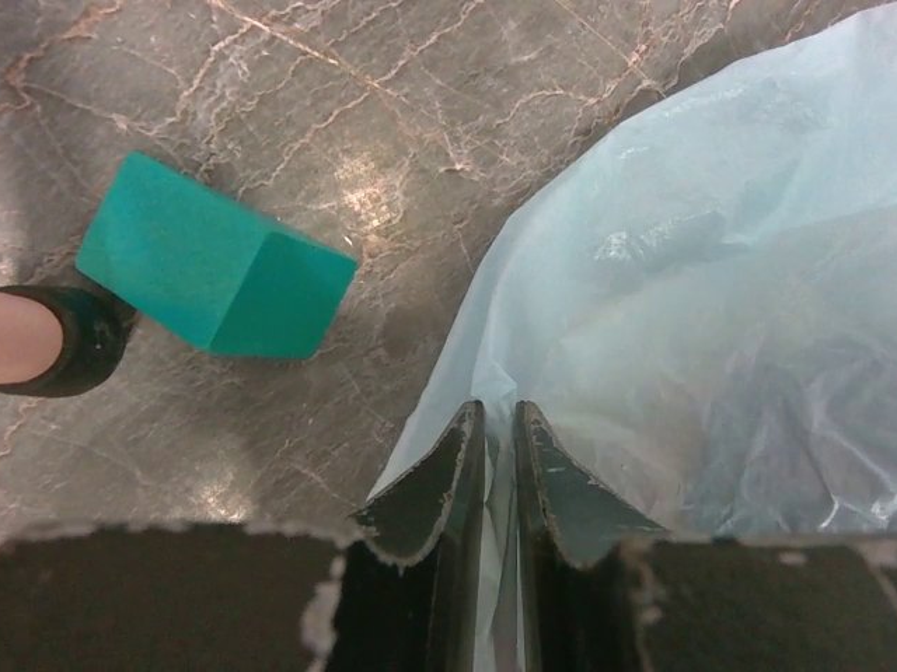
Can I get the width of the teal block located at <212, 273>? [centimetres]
Width-wise, the teal block located at <212, 273> comes in at 2.6 cm.
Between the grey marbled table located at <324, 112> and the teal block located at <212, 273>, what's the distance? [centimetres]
distance from the grey marbled table located at <324, 112> to the teal block located at <212, 273> is roughly 4.3 cm
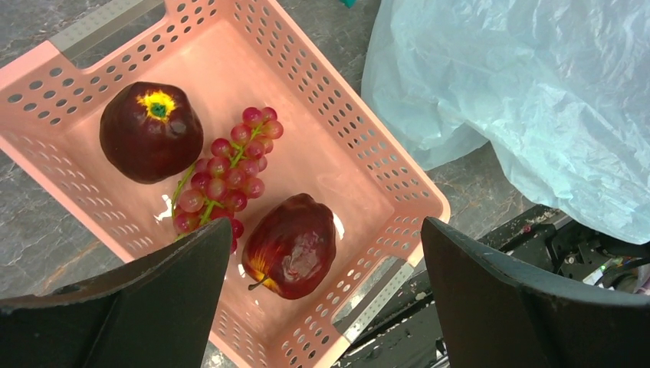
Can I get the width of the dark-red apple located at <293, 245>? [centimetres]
Width-wise, the dark-red apple located at <293, 245> comes in at 7.0 cm.
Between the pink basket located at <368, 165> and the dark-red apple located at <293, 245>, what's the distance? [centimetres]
distance from the pink basket located at <368, 165> to the dark-red apple located at <293, 245> is roughly 11.7 cm
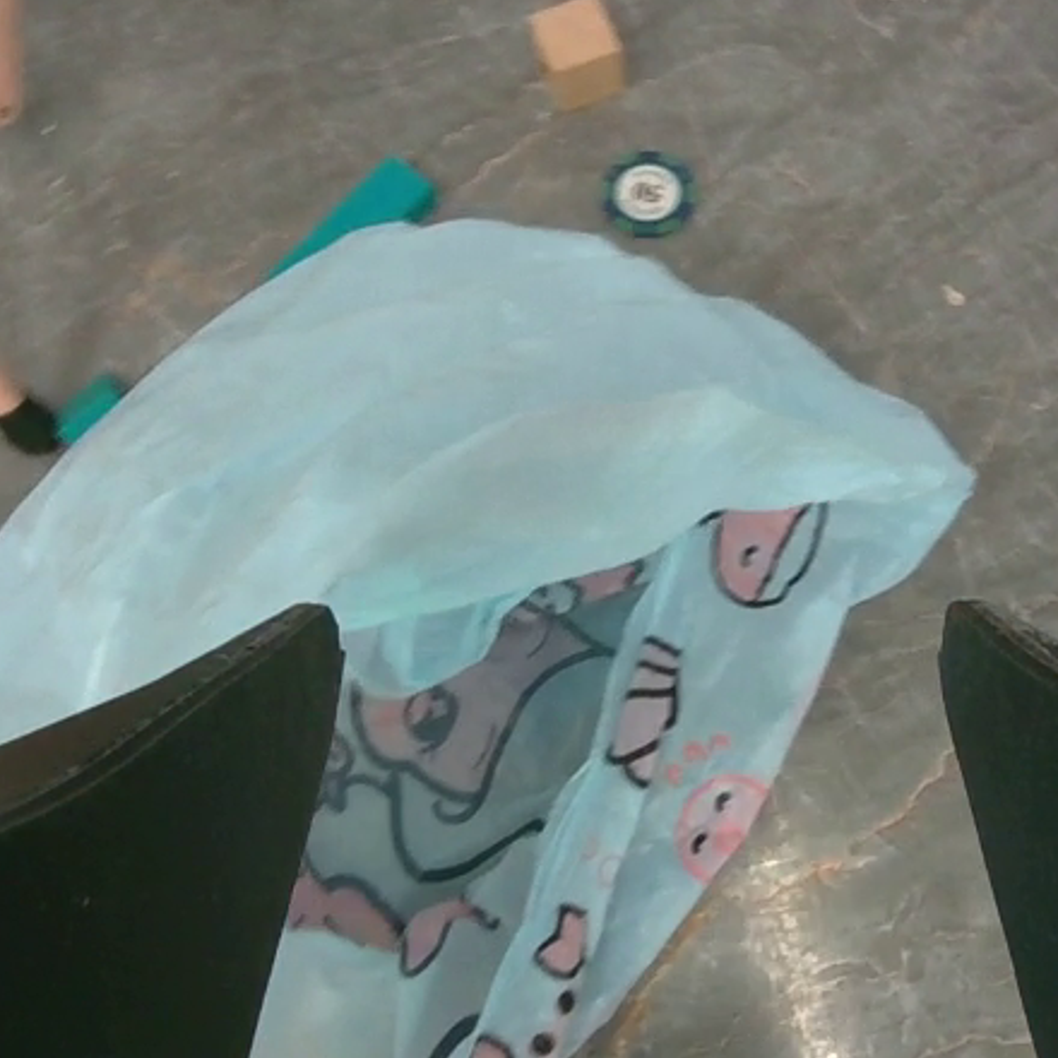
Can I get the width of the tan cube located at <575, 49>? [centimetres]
Width-wise, the tan cube located at <575, 49> comes in at 3.3 cm.
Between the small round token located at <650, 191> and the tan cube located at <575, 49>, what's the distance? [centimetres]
distance from the small round token located at <650, 191> to the tan cube located at <575, 49> is roughly 6.4 cm
